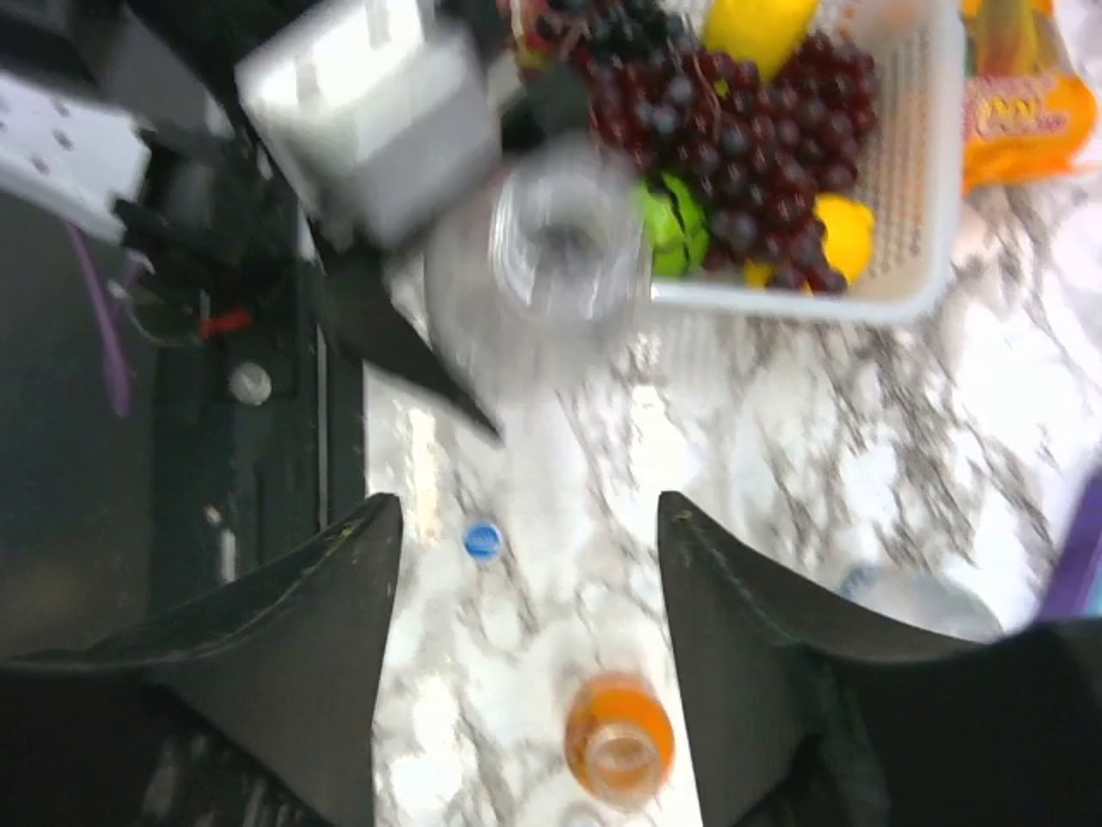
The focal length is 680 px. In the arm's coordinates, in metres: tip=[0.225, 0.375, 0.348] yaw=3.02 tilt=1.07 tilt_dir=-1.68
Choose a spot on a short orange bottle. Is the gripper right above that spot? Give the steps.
Short orange bottle: pixel (617, 724)
Where the gripper would land: (556, 541)
Offset right in the picture ≈ 0.033 m
Offset up in the picture ≈ -0.098 m
Picture right, in the arm's axes = (cos(yaw), sin(yaw)) = (cos(3.02), sin(3.02)) = (-0.993, 0.121)
Picture up, in the arm's axes = (-sin(yaw), cos(yaw)) = (-0.121, -0.993)
Move = offset right · picture right + offset up · picture up = 0.033 · (-0.993, 0.121) + (-0.098) · (-0.121, -0.993) = (-0.021, 0.101) m
Goal = tip + move = (0.225, 0.375) + (-0.021, 0.101) = (0.204, 0.476) m
Distance to move = √((-0.021)² + 0.101²) = 0.103 m
Lined up (within 0.02 m)? 0.103 ≥ 0.02, so no
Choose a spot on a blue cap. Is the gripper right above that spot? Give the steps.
Blue cap: pixel (484, 541)
Where the gripper would land: (556, 541)
Offset right in the picture ≈ -0.050 m
Offset up in the picture ≈ 0.001 m
Picture right, in the arm's axes = (cos(yaw), sin(yaw)) = (cos(3.02), sin(3.02)) = (-0.993, 0.121)
Picture up, in the arm's axes = (-sin(yaw), cos(yaw)) = (-0.121, -0.993)
Move = offset right · picture right + offset up · picture up = -0.050 · (-0.993, 0.121) + 0.001 · (-0.121, -0.993) = (0.050, -0.007) m
Goal = tip + move = (0.225, 0.375) + (0.050, -0.007) = (0.275, 0.368) m
Distance to move = √(0.050² + (-0.007)²) = 0.050 m
Lined up (within 0.02 m)? 0.050 ≥ 0.02, so no
